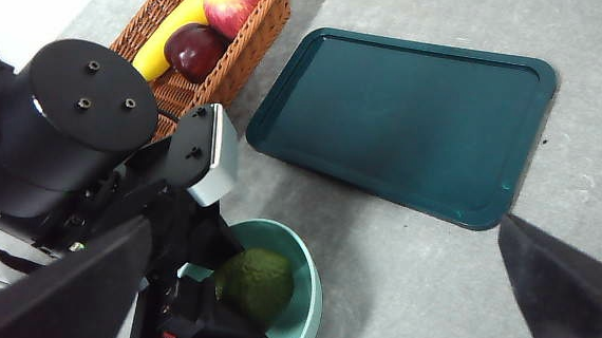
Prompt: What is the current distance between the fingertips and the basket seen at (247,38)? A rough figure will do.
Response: 40 centimeters.

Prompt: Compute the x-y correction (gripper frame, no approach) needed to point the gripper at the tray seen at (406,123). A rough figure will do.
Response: Right: 7 centimeters / down: 9 centimeters.

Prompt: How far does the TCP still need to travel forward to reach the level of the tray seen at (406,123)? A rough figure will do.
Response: 30 centimeters.

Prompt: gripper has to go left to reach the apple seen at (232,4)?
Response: Yes.

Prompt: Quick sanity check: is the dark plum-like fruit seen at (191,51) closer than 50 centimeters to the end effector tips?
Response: Yes.

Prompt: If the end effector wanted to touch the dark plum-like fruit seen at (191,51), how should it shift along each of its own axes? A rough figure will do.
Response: Left: 14 centimeters / down: 5 centimeters / forward: 40 centimeters.

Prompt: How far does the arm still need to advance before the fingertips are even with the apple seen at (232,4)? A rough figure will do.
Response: 43 centimeters.

